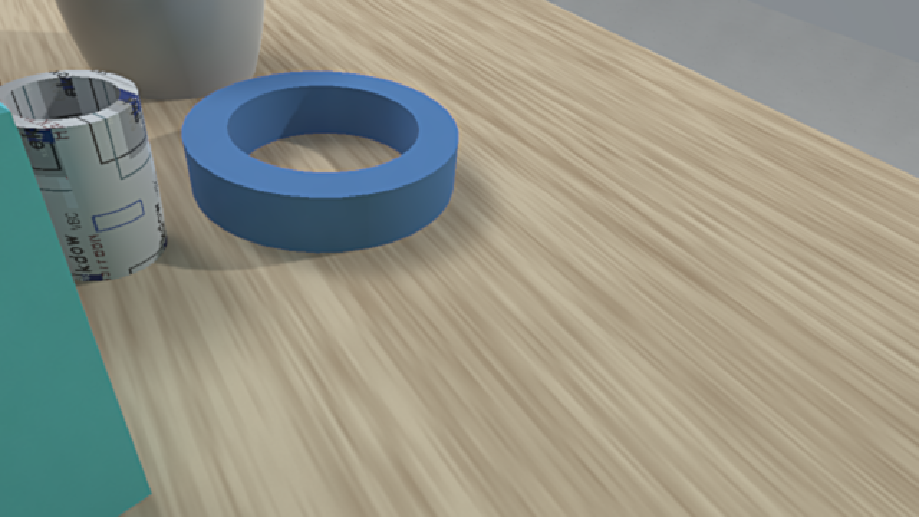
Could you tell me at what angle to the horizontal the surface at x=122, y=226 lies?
About 88 deg
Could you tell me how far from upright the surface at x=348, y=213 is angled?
About 0 deg
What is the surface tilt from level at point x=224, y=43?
About 81 deg
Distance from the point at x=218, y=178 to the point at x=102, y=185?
About 3.9 centimetres
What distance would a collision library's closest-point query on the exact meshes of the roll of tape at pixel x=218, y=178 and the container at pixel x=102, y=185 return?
About 1.5 centimetres
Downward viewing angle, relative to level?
About 38 deg
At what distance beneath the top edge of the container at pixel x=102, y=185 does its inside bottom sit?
About 5.2 centimetres
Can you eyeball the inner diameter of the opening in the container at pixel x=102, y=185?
About 3.0 centimetres
